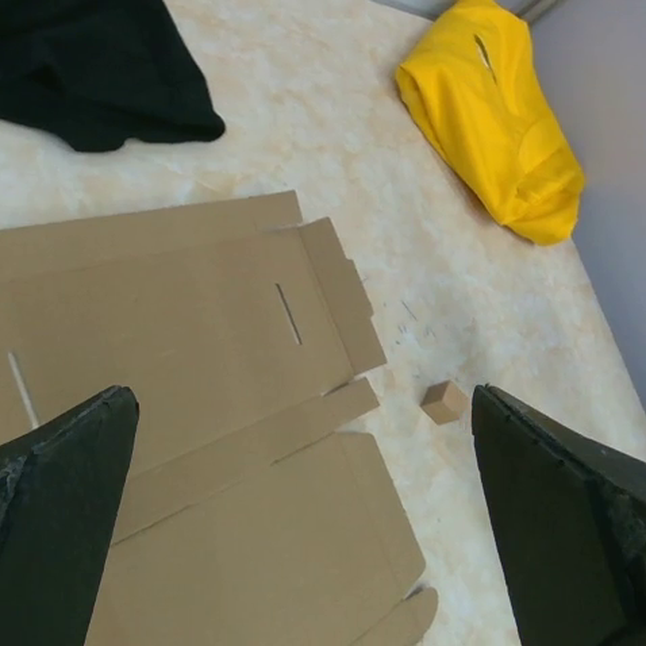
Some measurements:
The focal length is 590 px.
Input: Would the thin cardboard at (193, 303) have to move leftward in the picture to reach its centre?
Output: no
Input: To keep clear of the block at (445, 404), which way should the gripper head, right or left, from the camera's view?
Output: left
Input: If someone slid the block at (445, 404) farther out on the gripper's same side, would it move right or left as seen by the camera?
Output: right
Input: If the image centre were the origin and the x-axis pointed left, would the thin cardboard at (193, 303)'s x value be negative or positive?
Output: positive
